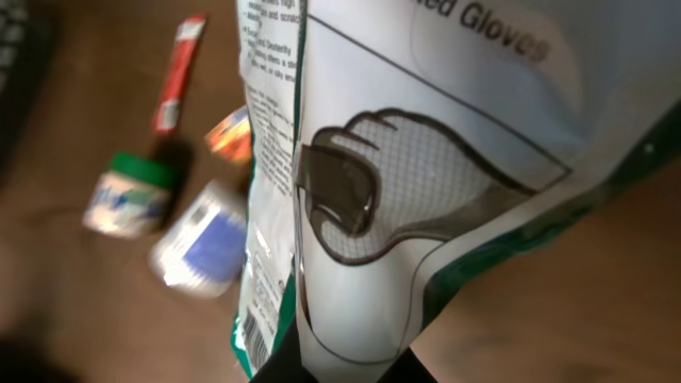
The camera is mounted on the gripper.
Q1. What's the depth of the point at (215,19) in this frame?
a: 14.9cm
b: 8.8cm
c: 25.3cm
d: 42.9cm
A1. d

Q2. How far does the camera sit from the point at (626,197)?
a: 62.0cm
b: 292.2cm
c: 28.5cm
d: 134.6cm
A2. c

Q3. What's the length of the vector from the point at (100,15) to the point at (215,19)?
a: 34.5cm
b: 19.5cm
A3. b

Q4. Camera distance of the point at (189,192)?
a: 89.9cm
b: 60.0cm
c: 134.9cm
d: 40.0cm
A4. d

Q5. So which is further, the point at (100,15) or the point at (84,299)?
a: the point at (84,299)
b: the point at (100,15)
A5. b

Q6. Need depth of the point at (624,315) from the camera.
a: 56.7cm
b: 6.4cm
c: 13.2cm
d: 27.4cm
A6. d

Q7. What depth would a depth sensor at the camera report for the point at (134,114)?
a: 44.0cm
b: 26.4cm
c: 73.3cm
A7. a

Q8. Q: distance between the point at (189,192) and the point at (624,315)?
a: 16.9cm
b: 43.1cm
c: 27.0cm
A8. b

